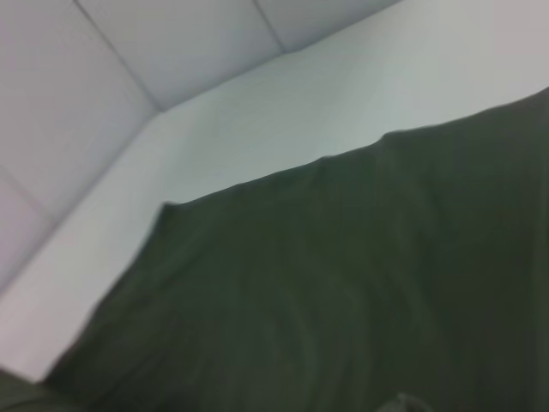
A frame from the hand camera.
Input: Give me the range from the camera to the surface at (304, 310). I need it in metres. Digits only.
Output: 0.435
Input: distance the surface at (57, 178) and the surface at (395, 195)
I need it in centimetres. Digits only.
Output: 76.9
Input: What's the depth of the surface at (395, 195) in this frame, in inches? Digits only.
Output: 19.0
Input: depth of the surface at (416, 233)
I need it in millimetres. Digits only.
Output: 427
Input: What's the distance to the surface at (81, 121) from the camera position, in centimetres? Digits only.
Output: 108.1
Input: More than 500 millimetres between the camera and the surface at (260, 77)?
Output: Yes
